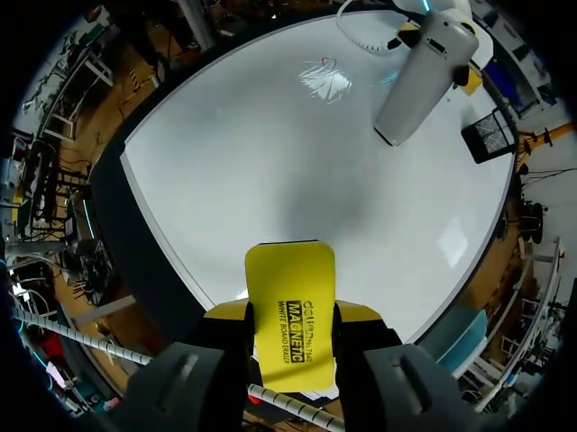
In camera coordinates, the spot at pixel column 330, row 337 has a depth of 3.6 inches.
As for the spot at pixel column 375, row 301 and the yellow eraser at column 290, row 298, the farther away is the spot at pixel column 375, row 301.
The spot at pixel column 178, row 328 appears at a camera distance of 8.6 inches.
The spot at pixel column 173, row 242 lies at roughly 8.7 inches from the camera.
